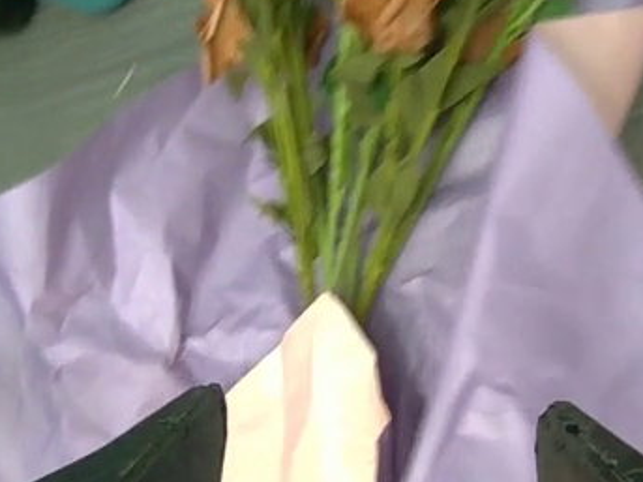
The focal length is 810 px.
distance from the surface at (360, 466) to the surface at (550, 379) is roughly 126 mm
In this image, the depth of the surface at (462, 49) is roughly 364 mm.
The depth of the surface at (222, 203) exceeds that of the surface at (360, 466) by 102 mm.
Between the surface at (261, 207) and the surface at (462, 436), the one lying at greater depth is the surface at (261, 207).
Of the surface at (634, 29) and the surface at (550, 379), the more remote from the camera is the surface at (634, 29).
